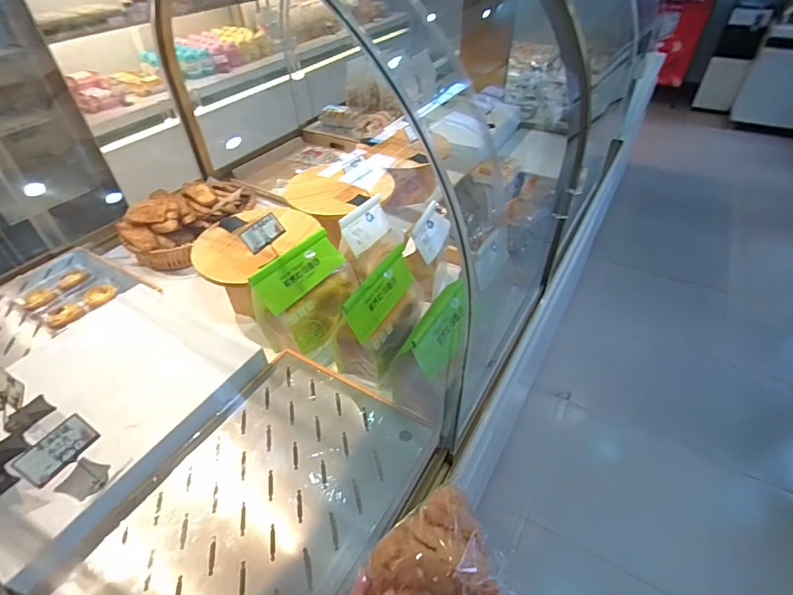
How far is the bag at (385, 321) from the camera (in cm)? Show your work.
Opposite edges: (407, 263), (339, 370)
True size ~ 25.3 cm
Size in pixels = sqrt((407 - 339)**2 + (370 - 263)**2) = 127 px
Focal length ~ 430 px
Depth = focal length * true size / size in pixels = 430 * 25.3 / 127 = 85.7 cm
